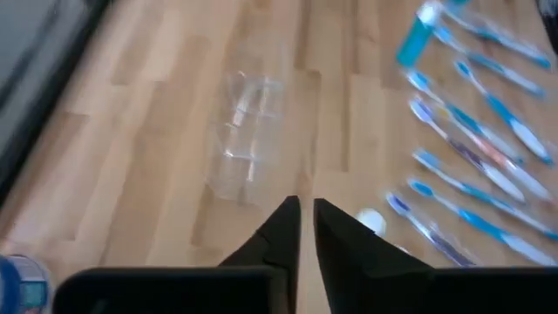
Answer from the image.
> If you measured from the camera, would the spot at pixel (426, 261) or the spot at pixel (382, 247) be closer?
the spot at pixel (382, 247)
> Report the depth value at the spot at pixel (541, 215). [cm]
34.3 cm
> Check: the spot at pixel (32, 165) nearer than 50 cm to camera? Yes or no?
yes
